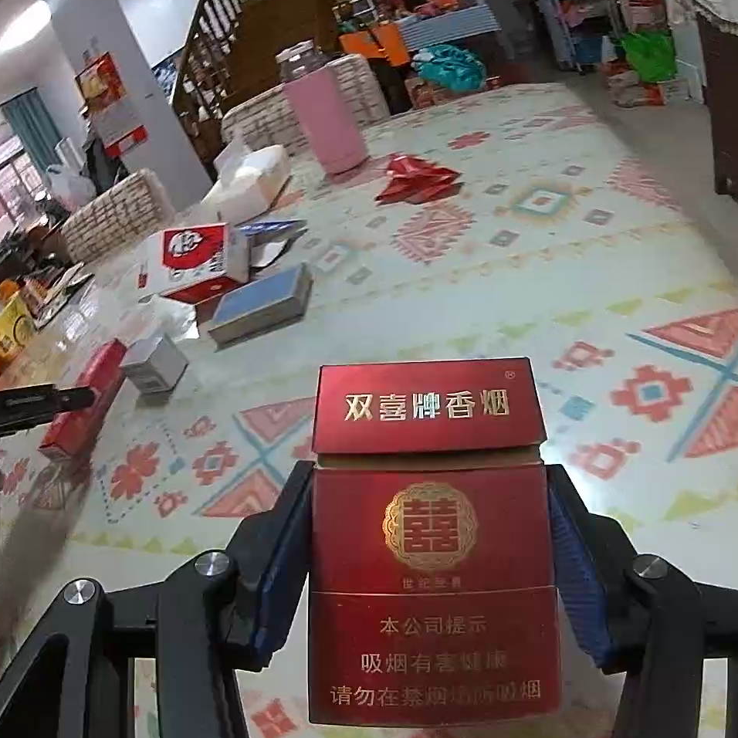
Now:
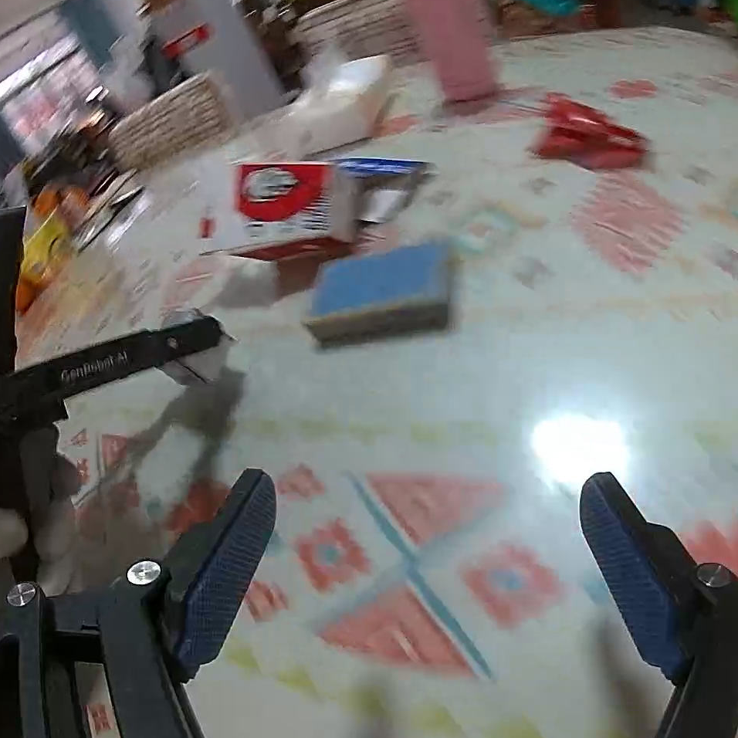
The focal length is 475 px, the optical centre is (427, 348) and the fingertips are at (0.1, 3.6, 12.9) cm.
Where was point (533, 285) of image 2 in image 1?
[358, 283]
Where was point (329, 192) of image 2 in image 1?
[224, 243]
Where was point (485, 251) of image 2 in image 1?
[331, 270]
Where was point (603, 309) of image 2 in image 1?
[402, 287]
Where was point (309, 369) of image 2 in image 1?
[211, 361]
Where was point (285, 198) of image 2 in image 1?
[195, 251]
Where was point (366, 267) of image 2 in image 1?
[247, 290]
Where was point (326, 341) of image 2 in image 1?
[224, 343]
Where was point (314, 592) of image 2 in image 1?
[202, 488]
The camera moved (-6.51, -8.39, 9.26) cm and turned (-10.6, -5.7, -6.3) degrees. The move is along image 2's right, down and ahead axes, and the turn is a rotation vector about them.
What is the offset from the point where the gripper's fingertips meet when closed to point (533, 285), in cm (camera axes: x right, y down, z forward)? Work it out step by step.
Same point in image 1: (358, 283)
Lens distortion: small
Without the rotation = (358, 283) rotated by (10.6, 5.7, 6.3) degrees = (416, 186)
Disparity in x = 416 - 533 = -117 px
Pixels from centre = 416 - 427 = -11 px
Depth = (focal length · move right - pixels from centre · move ahead) / disparity = (475 · (-6.51) - (-11) · 9.26) / (-117) = (-3092.25 - (-101.86)) / (-117) = -2990.39 / (-117) = 25.6 cm
Right of the camera = (x - centre x) · depth / focal length = (533 - 427) · 25.6 / 475 = 5.7 cm
Down from the camera = (y - centre y) · depth / focal length = (285 - 348) · 25.6 / 475 = -3.4 cm
From the fingertips = (right, down, depth) - fingertips = (5.7, -3.4, 25.6) - (0.1, 3.6, 12.9) = (5.6, -7.0, 12.7) cm
Is that point where the fingertips would close? no
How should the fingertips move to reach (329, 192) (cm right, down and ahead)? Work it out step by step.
Same point in image 1: (224, 243)
Lens distortion: too large to triangulate
Depth by eye ≈ 30.0 cm
Right of the camera ≈ -6.5 cm
Down from the camera ≈ -10.4 cm
From the fingertips = (right, down, depth) - fingertips = (-6.5, -10.4, 30.0) - (0.1, 3.6, 12.9) = (-6.6, -14.0, 17.1) cm
Is that point where the fingertips would close? no
